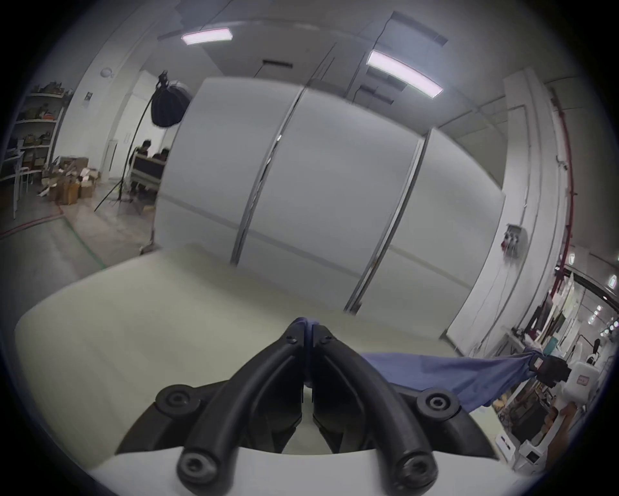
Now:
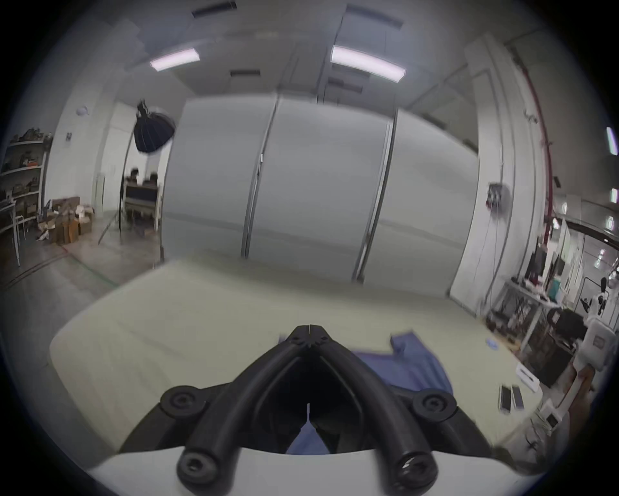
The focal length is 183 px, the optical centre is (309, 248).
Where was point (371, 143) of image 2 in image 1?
[397, 158]
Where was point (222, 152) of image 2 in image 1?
[231, 138]
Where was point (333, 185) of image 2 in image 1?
[347, 197]
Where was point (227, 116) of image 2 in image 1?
[245, 100]
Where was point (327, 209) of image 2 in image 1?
[335, 223]
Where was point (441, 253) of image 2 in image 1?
[446, 291]
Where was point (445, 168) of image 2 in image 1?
[470, 200]
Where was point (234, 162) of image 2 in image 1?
[242, 152]
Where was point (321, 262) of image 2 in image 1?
[318, 278]
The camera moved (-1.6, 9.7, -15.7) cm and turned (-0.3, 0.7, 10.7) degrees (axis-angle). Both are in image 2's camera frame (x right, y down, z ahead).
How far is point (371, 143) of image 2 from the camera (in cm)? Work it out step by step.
In image 1: (397, 158)
Lens distortion: too large to triangulate
Depth by eye ≈ 128.0 cm
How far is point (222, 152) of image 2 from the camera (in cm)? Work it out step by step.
In image 1: (231, 138)
Lens distortion: too large to triangulate
Depth by eye ≈ 130.4 cm
